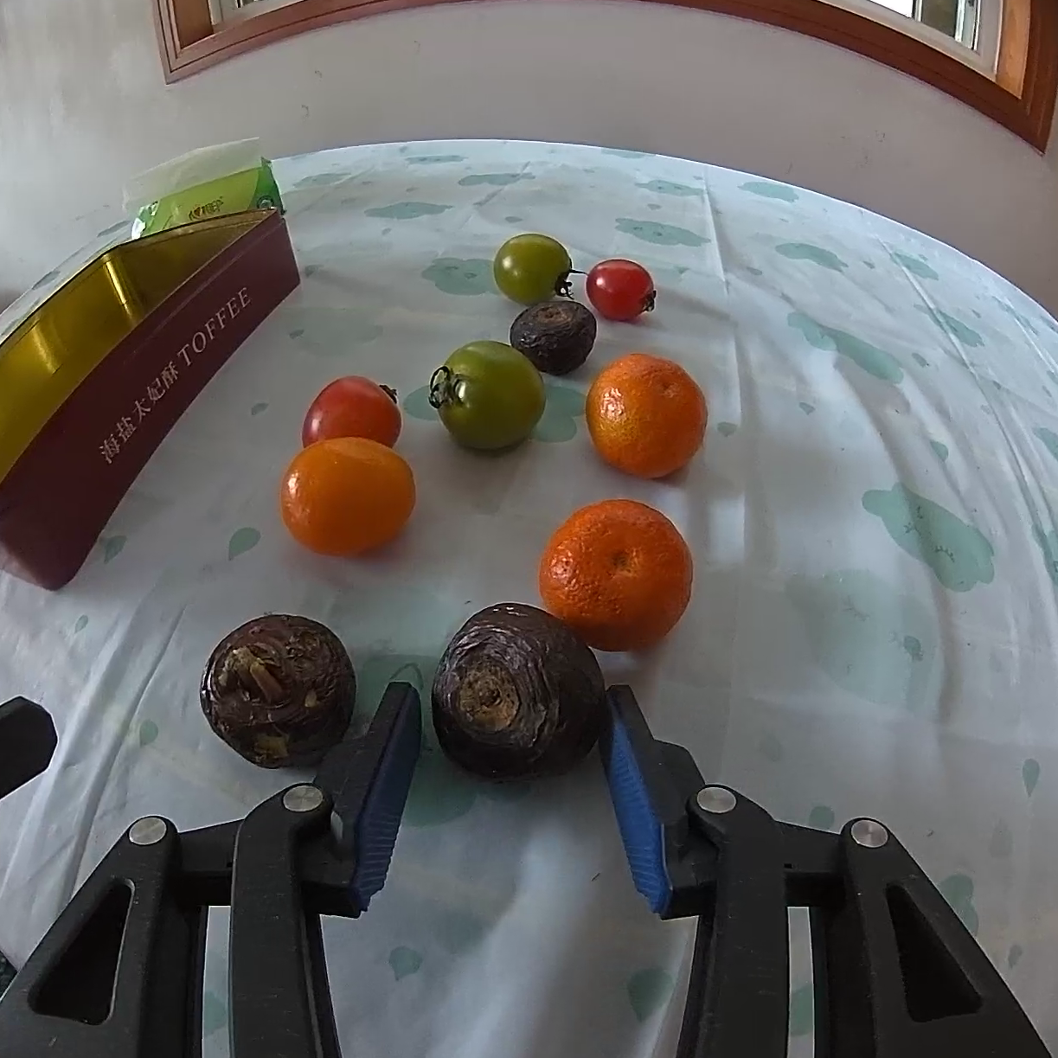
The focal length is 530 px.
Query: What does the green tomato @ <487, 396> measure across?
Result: 1.4 inches
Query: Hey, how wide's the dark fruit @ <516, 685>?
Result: 1.4 inches
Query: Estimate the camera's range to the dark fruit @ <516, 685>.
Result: 4.2 inches
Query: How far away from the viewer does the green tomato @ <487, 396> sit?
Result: 6.3 inches
